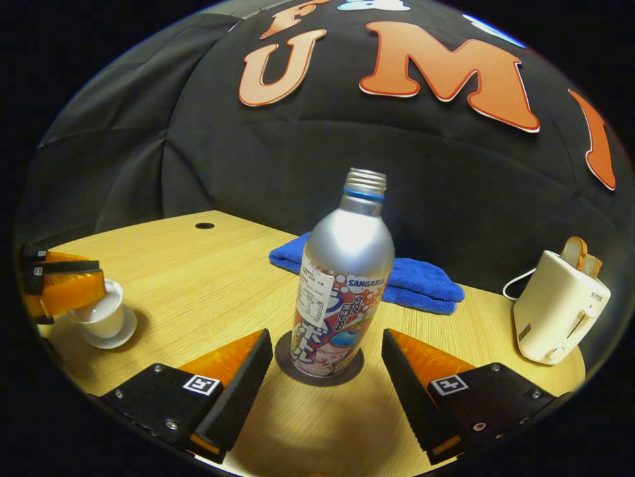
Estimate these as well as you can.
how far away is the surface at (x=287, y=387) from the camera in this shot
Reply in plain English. The surface at (x=287, y=387) sits about 13.5 centimetres away.
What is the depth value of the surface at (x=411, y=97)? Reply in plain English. Around 26.5 centimetres.
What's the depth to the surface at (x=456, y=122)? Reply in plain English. 24.5 centimetres or so.
